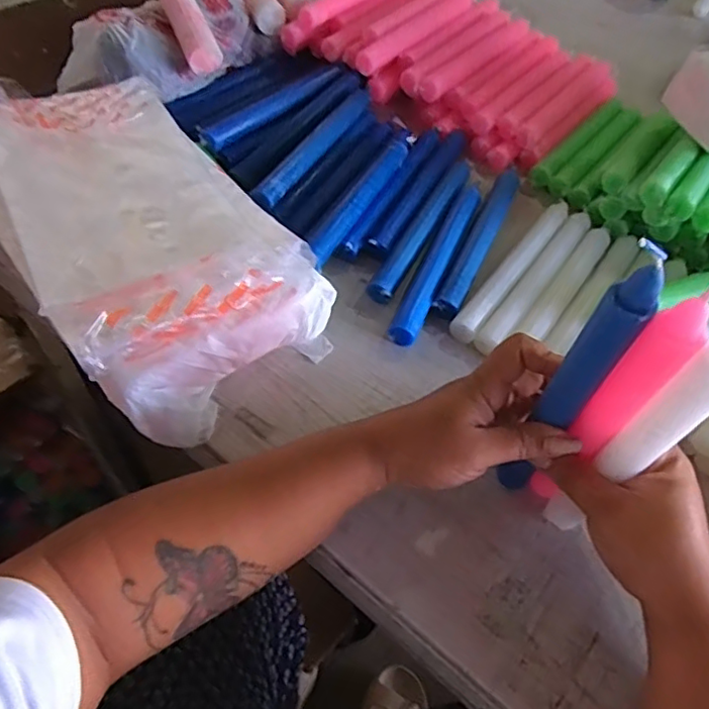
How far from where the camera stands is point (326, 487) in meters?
0.345

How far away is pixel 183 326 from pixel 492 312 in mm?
244

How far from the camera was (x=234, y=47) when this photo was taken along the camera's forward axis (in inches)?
24.85

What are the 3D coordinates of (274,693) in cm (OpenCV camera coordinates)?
(-7.4, 31.0, 53.7)

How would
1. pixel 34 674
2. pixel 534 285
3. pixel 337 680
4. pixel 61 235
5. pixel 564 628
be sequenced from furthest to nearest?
1. pixel 337 680
2. pixel 534 285
3. pixel 61 235
4. pixel 564 628
5. pixel 34 674

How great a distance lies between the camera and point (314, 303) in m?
0.447

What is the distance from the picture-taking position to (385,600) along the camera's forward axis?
0.368 m

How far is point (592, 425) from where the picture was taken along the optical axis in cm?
33.5

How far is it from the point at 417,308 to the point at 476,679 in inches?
10.33

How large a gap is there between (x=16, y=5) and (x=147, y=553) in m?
1.911

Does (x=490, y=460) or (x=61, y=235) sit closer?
(x=490, y=460)

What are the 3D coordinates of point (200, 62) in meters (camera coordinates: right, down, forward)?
(-0.152, -0.288, 0.574)

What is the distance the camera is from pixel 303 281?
43.5cm

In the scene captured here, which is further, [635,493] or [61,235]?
[61,235]

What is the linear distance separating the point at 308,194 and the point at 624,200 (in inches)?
11.22

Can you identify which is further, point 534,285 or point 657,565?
point 534,285

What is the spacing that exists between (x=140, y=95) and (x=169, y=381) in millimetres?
298

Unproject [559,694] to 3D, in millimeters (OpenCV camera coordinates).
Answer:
(117, 196, 343)

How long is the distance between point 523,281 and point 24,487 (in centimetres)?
60.3

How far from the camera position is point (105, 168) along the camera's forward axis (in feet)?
1.582

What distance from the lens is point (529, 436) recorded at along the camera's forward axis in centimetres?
33.9

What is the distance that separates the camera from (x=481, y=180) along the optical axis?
596mm

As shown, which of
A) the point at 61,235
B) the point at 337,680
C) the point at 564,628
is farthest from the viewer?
the point at 337,680
